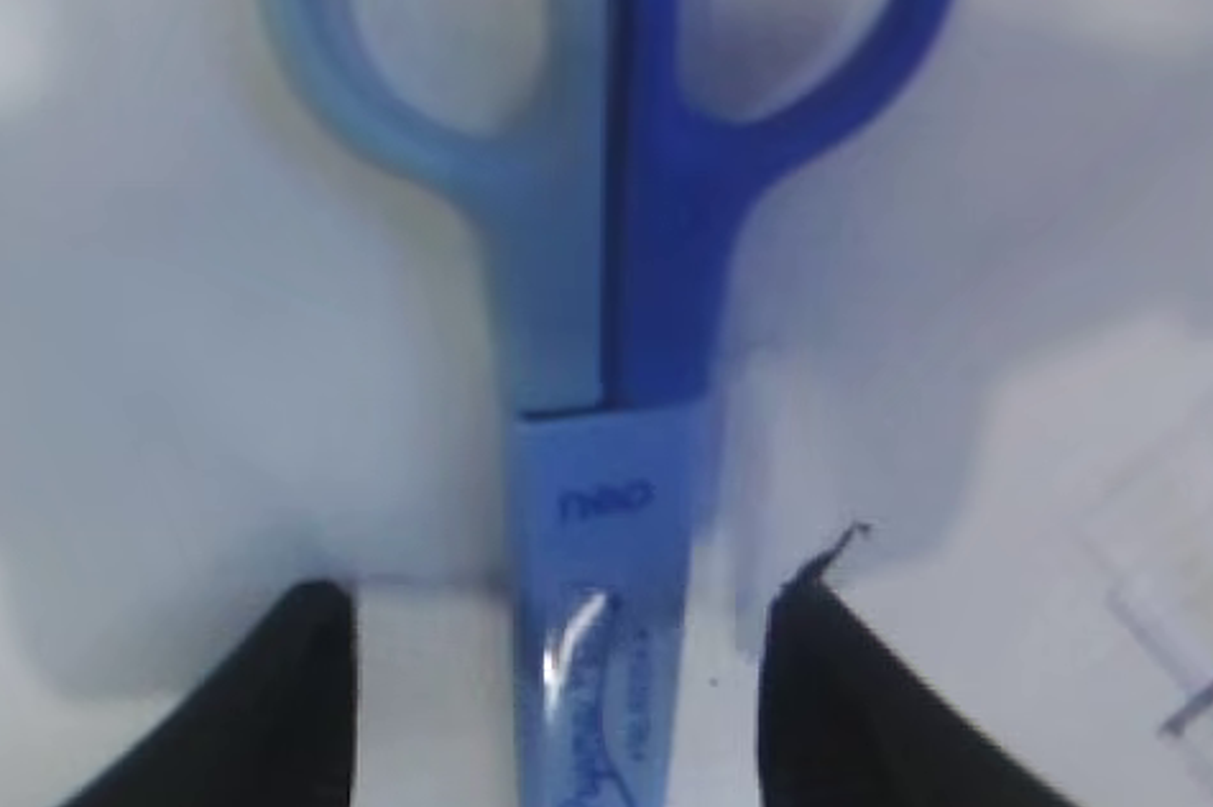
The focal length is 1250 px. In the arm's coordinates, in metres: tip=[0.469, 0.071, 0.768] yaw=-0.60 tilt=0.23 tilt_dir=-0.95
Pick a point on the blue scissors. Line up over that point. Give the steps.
Blue scissors: pixel (609, 282)
Spot straight below the gripper: (555, 672)
Error right in the picture ~ 0.005 m
Error up in the picture ~ 0.039 m
Picture right, in the arm's axes = (cos(yaw), sin(yaw)) = (cos(-0.60), sin(-0.60)) = (0.825, -0.565)
Picture up, in the arm's axes = (-sin(yaw), cos(yaw)) = (0.565, 0.825)
Move = error right * picture right + error up * picture up = 0.005 * (0.825, -0.565) + 0.039 * (0.565, 0.825) = (0.026, 0.029) m
Target = tip + move = (0.469, 0.071) + (0.026, 0.029) = (0.495, 0.100) m
Length of the move = sqrt(0.026**2 + 0.029**2) = 0.039 m
Lined up before moving (within 0.02 m)? 0.039 >= 0.02, so no
